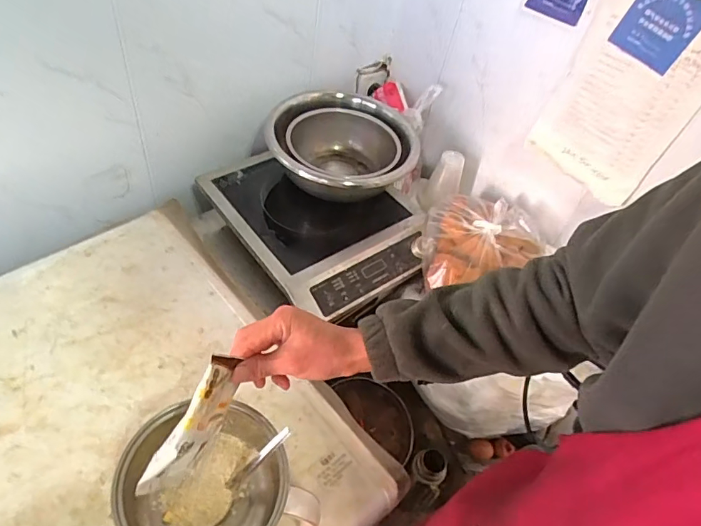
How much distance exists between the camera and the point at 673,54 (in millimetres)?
733

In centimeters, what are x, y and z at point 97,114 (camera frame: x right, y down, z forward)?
(-44.3, -25.8, 81.2)

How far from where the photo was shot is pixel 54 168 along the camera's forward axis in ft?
2.710

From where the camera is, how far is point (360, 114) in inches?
40.19

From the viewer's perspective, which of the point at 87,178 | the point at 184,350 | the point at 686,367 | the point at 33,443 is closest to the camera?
the point at 686,367

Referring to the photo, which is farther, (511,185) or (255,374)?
(511,185)

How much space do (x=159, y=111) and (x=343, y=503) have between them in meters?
0.739

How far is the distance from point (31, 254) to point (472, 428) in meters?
0.898

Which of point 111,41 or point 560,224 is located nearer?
point 111,41

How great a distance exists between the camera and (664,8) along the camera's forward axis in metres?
0.722

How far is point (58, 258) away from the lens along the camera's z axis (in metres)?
0.783

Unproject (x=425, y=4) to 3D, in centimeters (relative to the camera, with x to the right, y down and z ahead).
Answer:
(15.8, -55.4, 103.6)

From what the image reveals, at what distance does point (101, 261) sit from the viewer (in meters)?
0.795

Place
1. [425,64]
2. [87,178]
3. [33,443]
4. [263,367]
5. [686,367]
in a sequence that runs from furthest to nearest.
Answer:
[425,64] > [87,178] > [33,443] > [263,367] > [686,367]

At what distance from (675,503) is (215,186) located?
867mm

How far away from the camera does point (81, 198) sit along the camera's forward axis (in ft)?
2.961

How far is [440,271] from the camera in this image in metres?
0.897

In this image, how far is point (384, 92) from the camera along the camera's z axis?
115.2 cm

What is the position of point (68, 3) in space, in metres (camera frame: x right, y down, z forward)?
(-0.406, -0.373, 0.667)

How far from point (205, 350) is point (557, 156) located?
71.1cm

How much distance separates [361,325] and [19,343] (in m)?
0.535

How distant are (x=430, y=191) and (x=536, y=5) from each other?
16.41 inches

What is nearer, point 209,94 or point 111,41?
point 111,41
